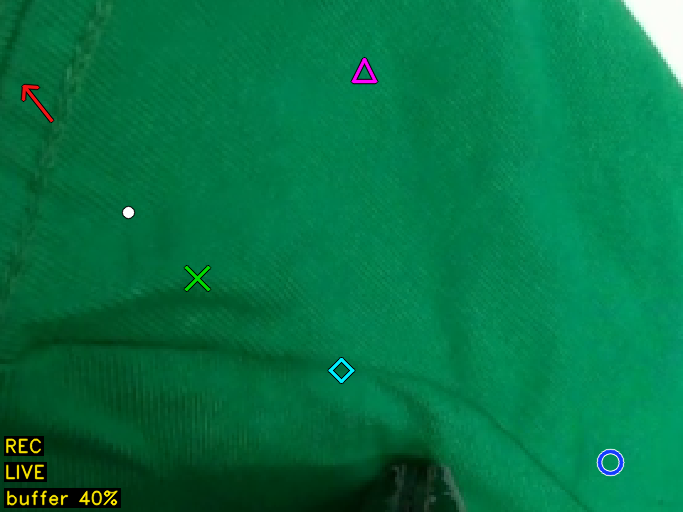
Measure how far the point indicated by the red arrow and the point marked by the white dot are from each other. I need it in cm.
1.8 cm
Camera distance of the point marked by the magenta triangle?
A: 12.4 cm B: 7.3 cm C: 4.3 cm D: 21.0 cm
A
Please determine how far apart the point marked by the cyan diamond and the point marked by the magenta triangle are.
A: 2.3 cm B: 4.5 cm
B
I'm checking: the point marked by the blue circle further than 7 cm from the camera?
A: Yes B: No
A
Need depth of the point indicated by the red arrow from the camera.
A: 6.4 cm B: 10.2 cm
B
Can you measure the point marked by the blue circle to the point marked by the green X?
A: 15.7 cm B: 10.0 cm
B
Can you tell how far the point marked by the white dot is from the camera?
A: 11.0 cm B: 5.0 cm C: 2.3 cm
A
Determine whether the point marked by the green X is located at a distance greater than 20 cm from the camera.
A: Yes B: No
B
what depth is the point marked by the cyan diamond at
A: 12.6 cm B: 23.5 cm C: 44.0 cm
A
